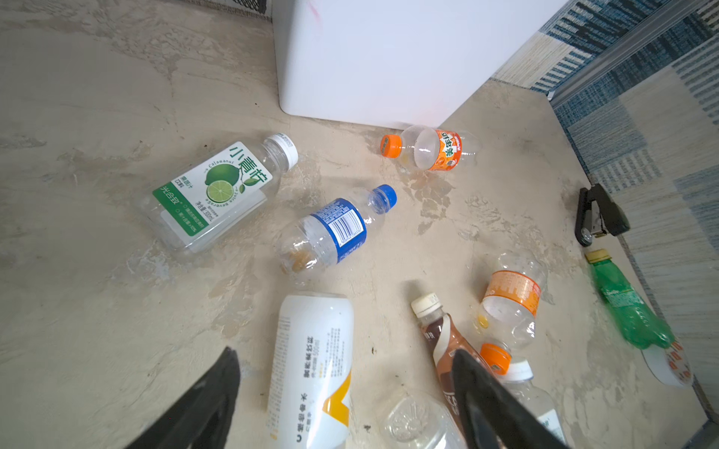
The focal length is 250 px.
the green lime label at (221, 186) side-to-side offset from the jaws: left: 11.6 cm
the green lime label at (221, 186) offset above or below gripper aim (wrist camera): up: 0.4 cm
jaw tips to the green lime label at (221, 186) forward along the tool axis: 16.9 cm
